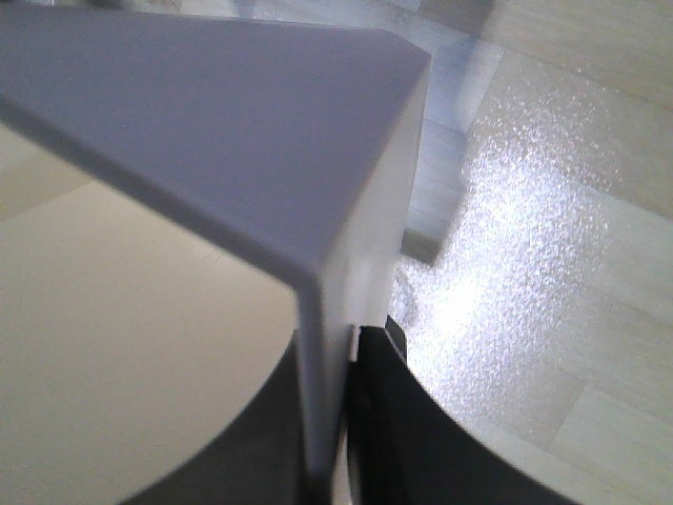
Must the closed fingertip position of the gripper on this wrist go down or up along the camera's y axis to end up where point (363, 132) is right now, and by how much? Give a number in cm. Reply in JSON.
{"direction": "up", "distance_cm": 5.0}

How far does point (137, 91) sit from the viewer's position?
135mm

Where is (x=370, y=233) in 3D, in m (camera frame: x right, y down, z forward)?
(0.006, -0.001, 0.099)

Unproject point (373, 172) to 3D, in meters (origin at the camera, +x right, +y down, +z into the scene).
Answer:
(0.008, -0.014, 0.112)

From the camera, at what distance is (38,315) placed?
0.30 m

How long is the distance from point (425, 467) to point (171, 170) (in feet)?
0.28

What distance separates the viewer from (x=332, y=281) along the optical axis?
0.10 metres

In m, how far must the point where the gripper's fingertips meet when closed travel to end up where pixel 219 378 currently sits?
0.19

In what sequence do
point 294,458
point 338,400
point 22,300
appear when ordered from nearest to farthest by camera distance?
point 294,458, point 338,400, point 22,300

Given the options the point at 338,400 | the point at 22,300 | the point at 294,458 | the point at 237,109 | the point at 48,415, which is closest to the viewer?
the point at 294,458

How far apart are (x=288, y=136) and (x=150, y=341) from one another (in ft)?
0.75

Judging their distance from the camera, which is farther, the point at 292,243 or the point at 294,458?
the point at 292,243

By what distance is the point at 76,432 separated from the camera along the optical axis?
0.804 feet

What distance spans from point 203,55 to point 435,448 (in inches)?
5.56

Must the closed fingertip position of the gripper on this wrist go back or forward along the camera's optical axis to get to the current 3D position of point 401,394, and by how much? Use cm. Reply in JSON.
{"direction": "back", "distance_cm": 3.4}

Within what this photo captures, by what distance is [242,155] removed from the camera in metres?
0.11

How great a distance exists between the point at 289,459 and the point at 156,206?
0.08 m

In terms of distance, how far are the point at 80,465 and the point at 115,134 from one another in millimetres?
168

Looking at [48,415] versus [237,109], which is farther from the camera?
[48,415]

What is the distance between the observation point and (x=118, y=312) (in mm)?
325

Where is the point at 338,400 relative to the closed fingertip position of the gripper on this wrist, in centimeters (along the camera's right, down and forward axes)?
(0.0, 0.0, -2.6)

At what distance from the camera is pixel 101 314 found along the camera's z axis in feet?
1.05

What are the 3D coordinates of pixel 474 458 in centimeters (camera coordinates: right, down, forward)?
(1.9, 3.0, 7.1)

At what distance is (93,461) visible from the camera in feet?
0.77

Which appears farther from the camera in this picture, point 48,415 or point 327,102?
point 48,415

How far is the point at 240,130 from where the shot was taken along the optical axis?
12.1 centimetres

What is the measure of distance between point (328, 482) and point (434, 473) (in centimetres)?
2.8
